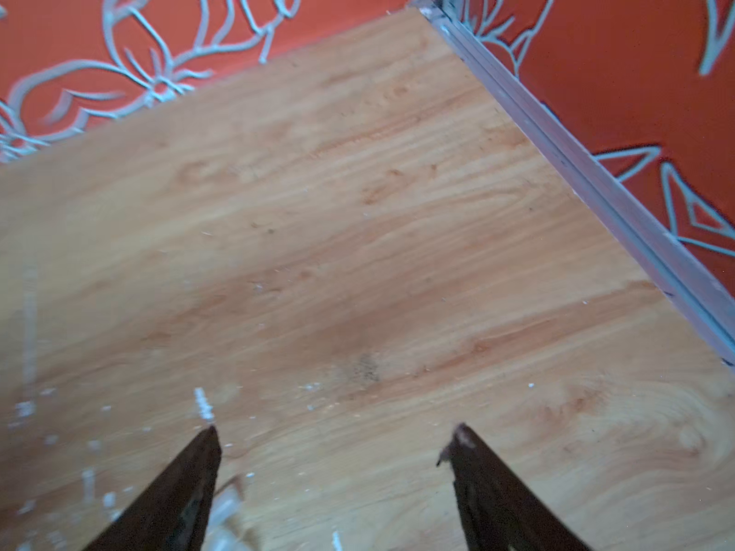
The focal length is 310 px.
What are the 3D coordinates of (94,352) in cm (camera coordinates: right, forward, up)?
(-26.2, 27.2, -7.0)

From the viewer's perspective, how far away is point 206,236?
317mm

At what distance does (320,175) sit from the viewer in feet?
1.110

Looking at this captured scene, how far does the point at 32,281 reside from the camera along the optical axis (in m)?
0.309

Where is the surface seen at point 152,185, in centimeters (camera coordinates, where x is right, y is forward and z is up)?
(-26.6, 35.3, 10.5)

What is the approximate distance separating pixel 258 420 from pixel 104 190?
1.130 ft

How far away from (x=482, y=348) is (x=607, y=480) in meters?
0.100

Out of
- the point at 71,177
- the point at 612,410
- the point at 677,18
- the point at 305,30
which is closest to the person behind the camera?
the point at 612,410

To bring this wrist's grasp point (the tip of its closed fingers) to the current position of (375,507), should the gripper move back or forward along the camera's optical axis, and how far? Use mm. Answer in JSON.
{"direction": "forward", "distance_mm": 121}

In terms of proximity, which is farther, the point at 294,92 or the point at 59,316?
the point at 294,92

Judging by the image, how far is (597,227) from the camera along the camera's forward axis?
28.9cm

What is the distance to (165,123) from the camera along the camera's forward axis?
1.309 ft

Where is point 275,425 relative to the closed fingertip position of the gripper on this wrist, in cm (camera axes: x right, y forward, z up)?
(-6.2, 14.4, -6.2)

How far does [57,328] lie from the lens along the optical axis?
284mm

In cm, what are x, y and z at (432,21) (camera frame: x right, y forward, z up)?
(9.2, 44.7, 34.2)

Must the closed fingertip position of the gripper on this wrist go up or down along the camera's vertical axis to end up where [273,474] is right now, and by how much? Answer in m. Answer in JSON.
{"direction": "down", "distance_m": 0.090}

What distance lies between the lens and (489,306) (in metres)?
0.268

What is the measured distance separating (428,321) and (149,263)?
11.42 inches

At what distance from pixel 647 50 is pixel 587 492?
1.123 feet

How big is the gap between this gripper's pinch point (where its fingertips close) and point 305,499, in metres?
0.163

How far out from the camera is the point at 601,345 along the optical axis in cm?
25.1

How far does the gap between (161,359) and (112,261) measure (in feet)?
0.444

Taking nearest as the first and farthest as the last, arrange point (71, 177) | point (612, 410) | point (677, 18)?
point (612, 410), point (677, 18), point (71, 177)

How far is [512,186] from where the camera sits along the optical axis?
0.314 metres

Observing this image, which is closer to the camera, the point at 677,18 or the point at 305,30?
the point at 677,18

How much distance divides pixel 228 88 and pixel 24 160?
0.314 m

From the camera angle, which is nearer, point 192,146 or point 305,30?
point 192,146
